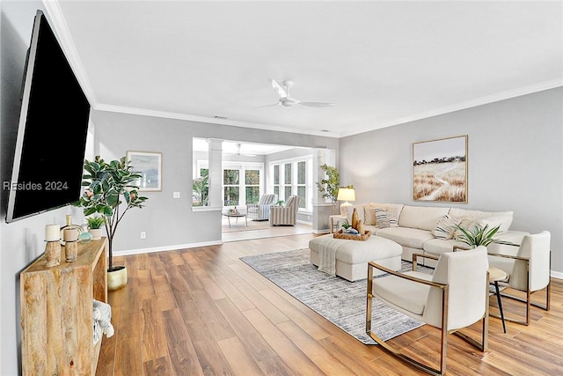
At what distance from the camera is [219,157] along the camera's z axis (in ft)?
19.4

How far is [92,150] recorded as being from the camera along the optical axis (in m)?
4.70

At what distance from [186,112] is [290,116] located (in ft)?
6.63

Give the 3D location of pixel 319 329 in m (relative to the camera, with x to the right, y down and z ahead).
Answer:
(0.34, 1.26, 2.46)

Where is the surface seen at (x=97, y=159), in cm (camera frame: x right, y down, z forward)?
(-218, -33, 327)

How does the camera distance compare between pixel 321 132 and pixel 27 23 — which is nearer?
pixel 27 23

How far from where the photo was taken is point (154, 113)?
5.14 m

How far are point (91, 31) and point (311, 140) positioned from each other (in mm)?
5227

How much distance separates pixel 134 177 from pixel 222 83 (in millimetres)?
1681

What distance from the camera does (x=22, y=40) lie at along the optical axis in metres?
1.59

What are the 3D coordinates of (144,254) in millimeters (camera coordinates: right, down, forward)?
(-2483, 1198, 5016)

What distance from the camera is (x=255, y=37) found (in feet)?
8.60

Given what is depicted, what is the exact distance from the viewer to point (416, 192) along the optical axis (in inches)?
215

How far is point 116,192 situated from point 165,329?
1664 millimetres

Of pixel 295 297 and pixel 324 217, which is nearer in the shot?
pixel 295 297

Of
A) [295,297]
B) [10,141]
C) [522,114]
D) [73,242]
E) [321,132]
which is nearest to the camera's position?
[10,141]

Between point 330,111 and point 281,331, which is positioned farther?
point 330,111

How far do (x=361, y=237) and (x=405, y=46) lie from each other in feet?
8.01

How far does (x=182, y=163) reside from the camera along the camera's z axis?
17.8ft

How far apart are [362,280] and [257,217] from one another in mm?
6333

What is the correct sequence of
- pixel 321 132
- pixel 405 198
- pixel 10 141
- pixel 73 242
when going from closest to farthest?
1. pixel 10 141
2. pixel 73 242
3. pixel 405 198
4. pixel 321 132

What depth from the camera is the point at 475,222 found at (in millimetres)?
3879

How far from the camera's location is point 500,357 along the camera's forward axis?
205cm
